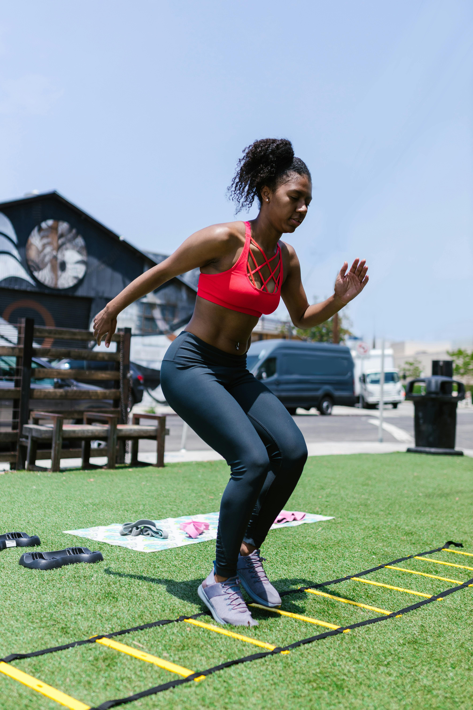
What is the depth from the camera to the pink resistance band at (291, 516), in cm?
477.3
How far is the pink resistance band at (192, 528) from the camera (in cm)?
416.4
